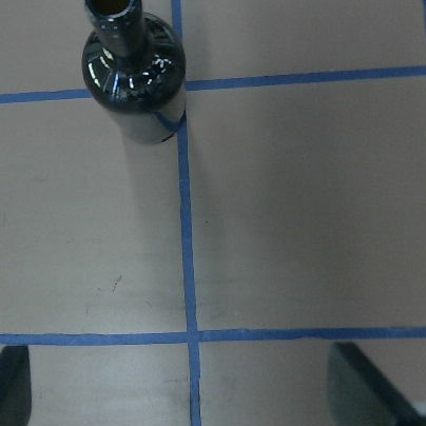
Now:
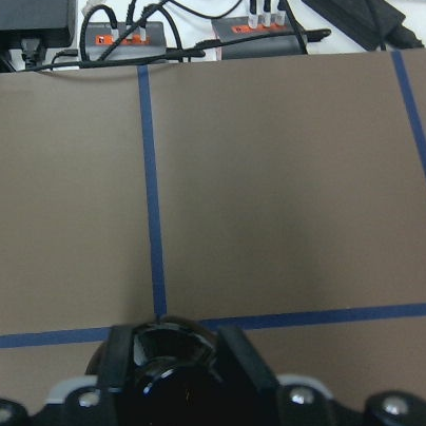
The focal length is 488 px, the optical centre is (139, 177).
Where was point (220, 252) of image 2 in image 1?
[230, 28]
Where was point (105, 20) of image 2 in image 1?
out of view
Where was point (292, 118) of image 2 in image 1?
out of view
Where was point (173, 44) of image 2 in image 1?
out of view
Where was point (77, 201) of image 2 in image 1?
out of view
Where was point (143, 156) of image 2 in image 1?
out of view
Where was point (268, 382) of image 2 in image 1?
on the gripper
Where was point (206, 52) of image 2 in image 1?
out of view
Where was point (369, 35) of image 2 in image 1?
out of view
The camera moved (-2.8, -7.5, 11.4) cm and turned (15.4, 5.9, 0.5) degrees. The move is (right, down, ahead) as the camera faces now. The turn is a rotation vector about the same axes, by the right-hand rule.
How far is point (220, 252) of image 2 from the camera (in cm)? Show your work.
In image 1: (230, 28)
Lens distortion: small
With the camera's turn undone = (230, 28) rotated by (-15.4, -5.9, -0.5) degrees = (175, 164)
Disparity in y = 164 - 252 = -88 px
Pixels from centre = 164 - 177 = -13 px
Depth = (focal length × move down - pixels from centre × move ahead) / disparity = (488 × (-7.5) - (-13) × 11.4) / (-88) = (-3660 - (-148.2)) / (-88) = -3511.8 / (-88) = 39.9 cm
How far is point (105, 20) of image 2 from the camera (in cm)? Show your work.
In image 1: out of view, so can't triangulate
Depth by eye ≈ 54.8 cm
